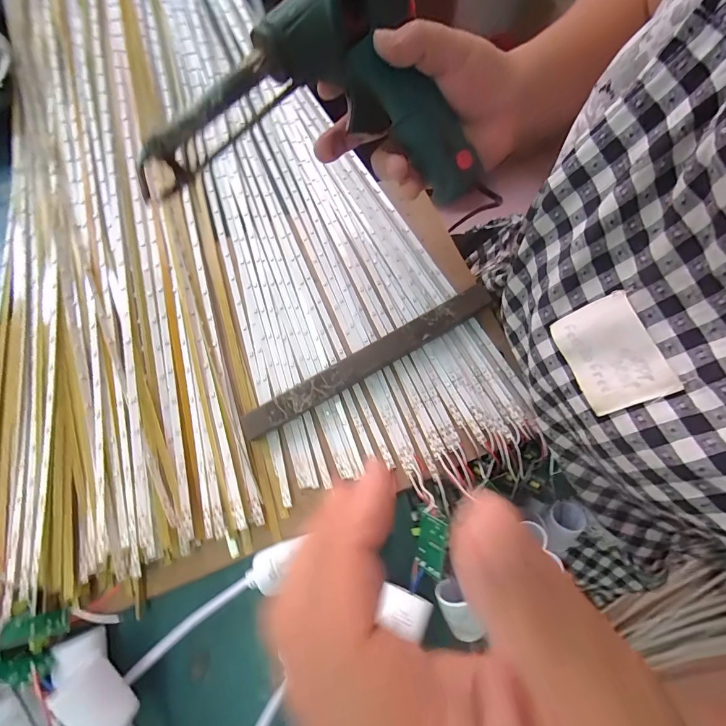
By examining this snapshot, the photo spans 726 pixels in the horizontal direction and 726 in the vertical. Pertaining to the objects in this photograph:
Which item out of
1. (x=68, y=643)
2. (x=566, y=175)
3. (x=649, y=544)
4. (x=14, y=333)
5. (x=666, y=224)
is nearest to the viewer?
(x=666, y=224)

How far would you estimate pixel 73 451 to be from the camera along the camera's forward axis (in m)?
0.27

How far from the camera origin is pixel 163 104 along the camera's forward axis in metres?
0.37

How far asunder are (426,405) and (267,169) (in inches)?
10.75

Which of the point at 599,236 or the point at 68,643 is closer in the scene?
the point at 599,236

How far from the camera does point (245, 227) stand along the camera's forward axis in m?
0.34

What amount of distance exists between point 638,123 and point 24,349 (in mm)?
456

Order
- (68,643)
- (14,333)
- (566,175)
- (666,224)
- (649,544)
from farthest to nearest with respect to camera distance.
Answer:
(14,333) → (649,544) → (68,643) → (566,175) → (666,224)

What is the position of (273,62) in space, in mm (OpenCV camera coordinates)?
(-50, -166, 203)

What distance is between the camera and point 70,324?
303 mm

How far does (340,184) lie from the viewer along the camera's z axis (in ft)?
1.14

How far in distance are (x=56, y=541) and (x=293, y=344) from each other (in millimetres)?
216

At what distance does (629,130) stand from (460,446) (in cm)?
21.3

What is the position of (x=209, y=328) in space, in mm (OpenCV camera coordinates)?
(-130, -29, 310)

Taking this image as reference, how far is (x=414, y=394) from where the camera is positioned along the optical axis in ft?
0.96

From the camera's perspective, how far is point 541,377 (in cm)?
22.8

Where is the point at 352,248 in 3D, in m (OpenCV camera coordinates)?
(-0.009, -0.104, 0.333)

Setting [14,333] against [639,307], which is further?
[14,333]

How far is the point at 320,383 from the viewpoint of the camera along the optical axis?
284 mm

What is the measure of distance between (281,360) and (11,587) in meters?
0.24

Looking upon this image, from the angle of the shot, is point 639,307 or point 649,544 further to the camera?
point 649,544

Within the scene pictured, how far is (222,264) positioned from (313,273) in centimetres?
8.5

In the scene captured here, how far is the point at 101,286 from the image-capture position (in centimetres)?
30.7
